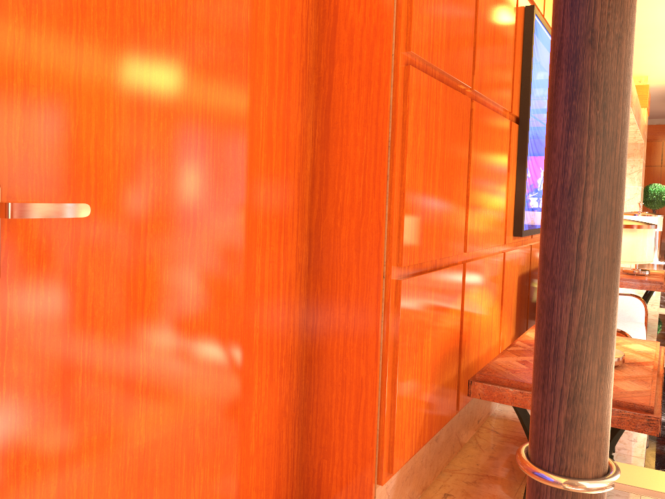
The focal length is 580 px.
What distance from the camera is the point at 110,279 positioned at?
1.48 metres

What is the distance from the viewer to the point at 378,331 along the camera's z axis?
7.01 feet

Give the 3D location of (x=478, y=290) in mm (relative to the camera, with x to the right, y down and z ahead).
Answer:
(779, 340, 3073)

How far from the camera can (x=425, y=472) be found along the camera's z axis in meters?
2.66

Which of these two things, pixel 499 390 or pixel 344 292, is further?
pixel 499 390

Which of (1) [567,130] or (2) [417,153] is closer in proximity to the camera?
(1) [567,130]

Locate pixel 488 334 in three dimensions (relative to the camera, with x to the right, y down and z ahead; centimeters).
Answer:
(90, 62, 331)

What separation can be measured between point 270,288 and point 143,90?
0.85m

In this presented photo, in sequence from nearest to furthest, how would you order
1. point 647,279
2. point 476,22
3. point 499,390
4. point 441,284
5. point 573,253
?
point 573,253 < point 499,390 < point 441,284 < point 476,22 < point 647,279

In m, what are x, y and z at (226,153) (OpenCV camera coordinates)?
(-0.34, -0.23, 1.83)

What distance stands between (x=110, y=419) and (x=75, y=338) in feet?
0.84

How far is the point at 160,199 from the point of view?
1606mm

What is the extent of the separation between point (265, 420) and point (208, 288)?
61 centimetres

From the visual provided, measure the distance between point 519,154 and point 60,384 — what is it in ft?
10.0

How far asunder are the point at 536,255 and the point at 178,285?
11.0ft

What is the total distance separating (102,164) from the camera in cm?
144

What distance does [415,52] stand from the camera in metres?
2.16

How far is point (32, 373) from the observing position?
131 centimetres

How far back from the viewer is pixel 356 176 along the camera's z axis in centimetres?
217

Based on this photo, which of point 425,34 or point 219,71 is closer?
point 219,71

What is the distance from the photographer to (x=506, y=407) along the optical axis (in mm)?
3780

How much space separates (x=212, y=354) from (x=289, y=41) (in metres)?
1.13

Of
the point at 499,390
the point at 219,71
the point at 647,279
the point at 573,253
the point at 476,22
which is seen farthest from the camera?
the point at 647,279
